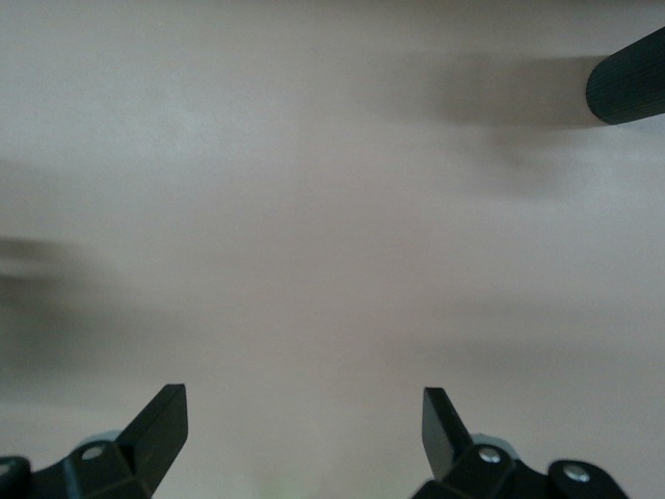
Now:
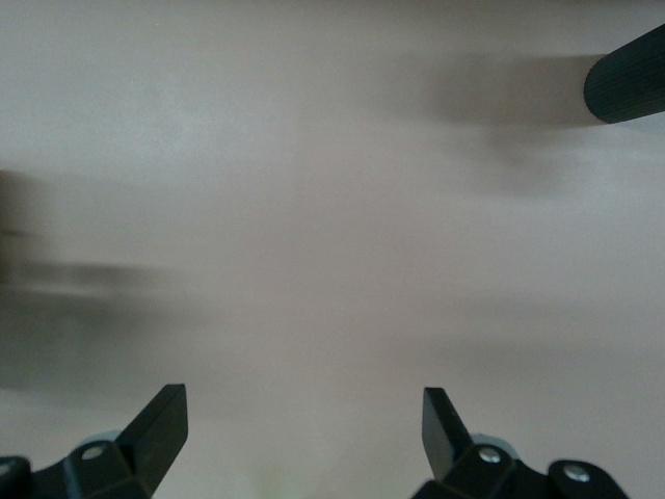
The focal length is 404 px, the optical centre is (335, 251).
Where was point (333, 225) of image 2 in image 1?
[334, 225]
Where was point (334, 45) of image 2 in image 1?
[336, 45]
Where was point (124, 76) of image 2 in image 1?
[126, 75]
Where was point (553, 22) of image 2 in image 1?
[555, 23]
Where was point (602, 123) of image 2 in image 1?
[604, 124]
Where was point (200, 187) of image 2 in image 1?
[201, 187]
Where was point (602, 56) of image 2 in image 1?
[604, 58]
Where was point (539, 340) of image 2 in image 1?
[540, 341]
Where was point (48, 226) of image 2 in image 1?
[49, 224]
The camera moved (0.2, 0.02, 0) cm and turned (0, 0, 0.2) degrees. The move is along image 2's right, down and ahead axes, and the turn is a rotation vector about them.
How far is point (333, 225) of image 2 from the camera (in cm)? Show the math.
Match in image 1: (334, 225)
Lens distortion: small
Without the rotation = (334, 225) rotated by (0, 0, -0.2) degrees = (334, 225)
Parallax in x = 334 - 333 = 1 px, too small to triangulate
Depth by eye ≈ 60.1 cm
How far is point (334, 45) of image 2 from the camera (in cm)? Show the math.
Match in image 1: (336, 45)
Lens distortion: small
Without the rotation = (336, 45) rotated by (0, 0, -0.2) degrees = (335, 45)
Parallax in x = 335 - 334 = 1 px, too small to triangulate
Depth by eye ≈ 56.2 cm
